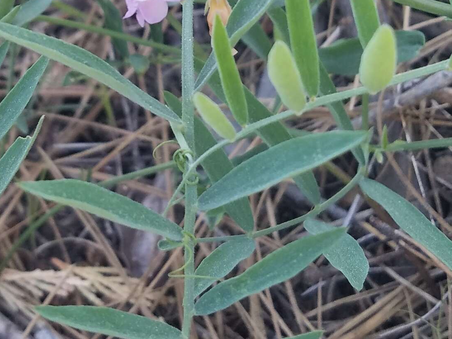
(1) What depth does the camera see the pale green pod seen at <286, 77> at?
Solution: Roughly 148 mm.
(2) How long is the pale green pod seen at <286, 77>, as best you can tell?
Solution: Roughly 12 mm.
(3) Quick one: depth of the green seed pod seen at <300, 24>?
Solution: Roughly 156 mm.
